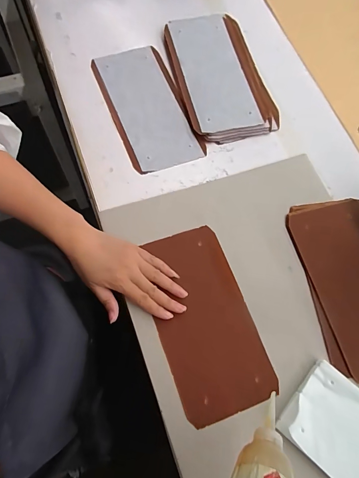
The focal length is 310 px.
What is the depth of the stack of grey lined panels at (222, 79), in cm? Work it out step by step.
Edges: (196, 17), (242, 139)
Physical size ≈ 23.6 cm
Size in pixels = sqrt((242 - 196)^2 + (139 - 17)^2) = 130 px
Depth = focal length * physical size / size in pixels = 310 * 23.6 / 130 = 56.3 cm
